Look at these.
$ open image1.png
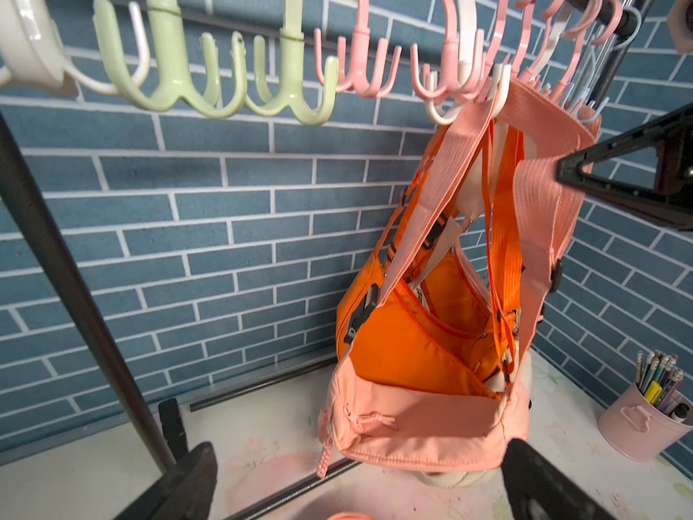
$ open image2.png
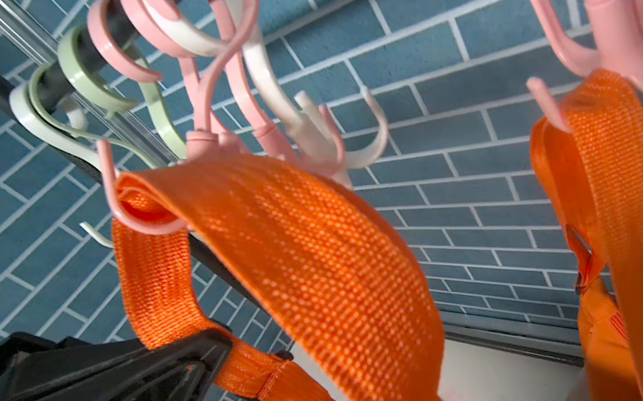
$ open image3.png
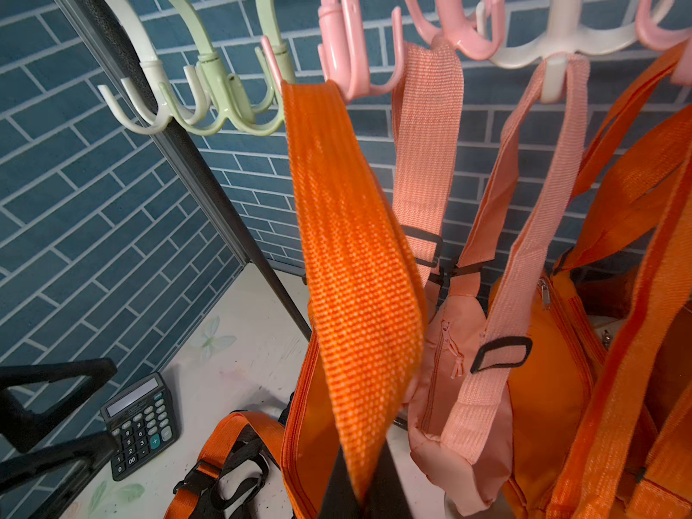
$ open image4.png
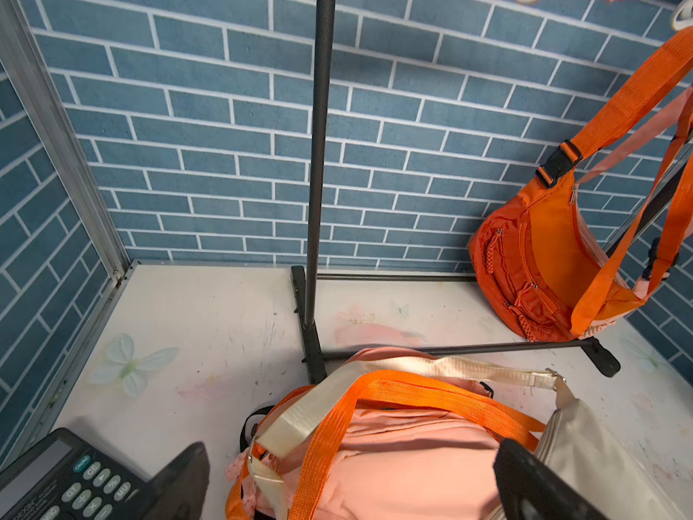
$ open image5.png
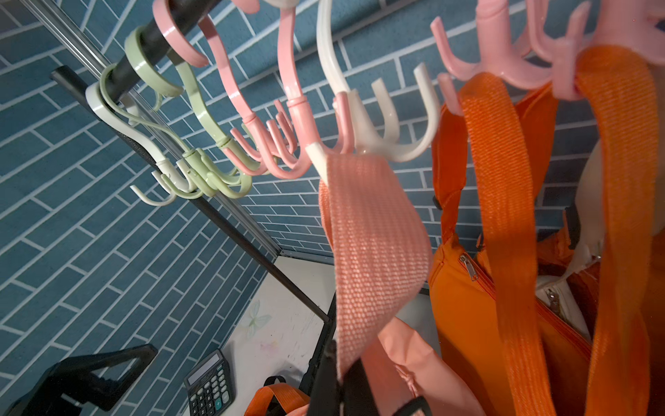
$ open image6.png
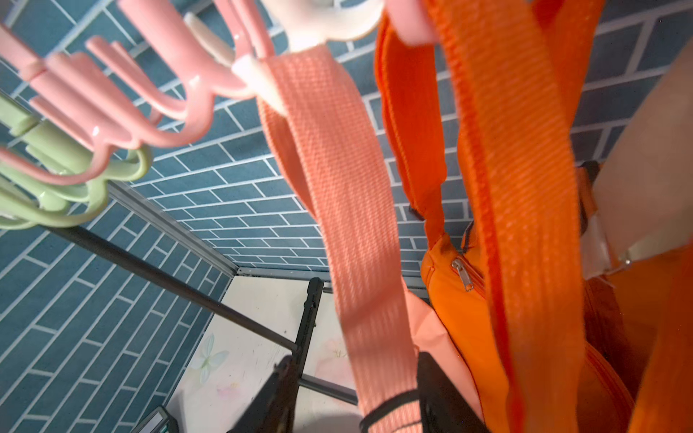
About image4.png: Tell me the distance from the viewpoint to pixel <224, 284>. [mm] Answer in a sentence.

From the look of it, pixel <224, 284> is 575 mm from the camera.

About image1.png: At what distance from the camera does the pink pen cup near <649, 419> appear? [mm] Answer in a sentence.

The distance between the lens and the pink pen cup near <649, 419> is 471 mm.

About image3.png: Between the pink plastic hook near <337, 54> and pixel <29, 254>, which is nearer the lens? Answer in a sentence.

Between pixel <29, 254> and the pink plastic hook near <337, 54>, the lens is nearest to the pink plastic hook near <337, 54>.

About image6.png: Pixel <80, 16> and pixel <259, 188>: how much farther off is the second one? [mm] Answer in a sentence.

How much farther pixel <259, 188> is than pixel <80, 16> from the camera: 162 mm.

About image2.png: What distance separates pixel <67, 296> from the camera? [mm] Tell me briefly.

The distance from the camera to pixel <67, 296> is 710 mm.

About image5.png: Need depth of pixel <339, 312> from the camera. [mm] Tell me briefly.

The distance between the lens and pixel <339, 312> is 79 mm.

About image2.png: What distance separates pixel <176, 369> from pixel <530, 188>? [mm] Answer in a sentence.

Measured in 3D, the distance from pixel <176, 369> to pixel <530, 188> is 367 mm.

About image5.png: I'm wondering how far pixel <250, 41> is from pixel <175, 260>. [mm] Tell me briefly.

The estimated distance from pixel <250, 41> to pixel <175, 260> is 579 mm.

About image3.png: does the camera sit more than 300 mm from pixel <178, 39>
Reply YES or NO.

YES.

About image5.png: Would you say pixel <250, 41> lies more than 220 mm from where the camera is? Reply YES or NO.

YES.

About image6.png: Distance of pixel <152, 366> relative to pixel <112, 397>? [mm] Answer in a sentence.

Measured point to point, pixel <112, 397> and pixel <152, 366> are 82 mm apart.

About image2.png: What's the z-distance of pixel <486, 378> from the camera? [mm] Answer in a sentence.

From where the picture was taken, pixel <486, 378> is about 536 mm away.

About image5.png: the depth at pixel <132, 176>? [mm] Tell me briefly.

The z-distance from the camera to pixel <132, 176> is 578 mm.

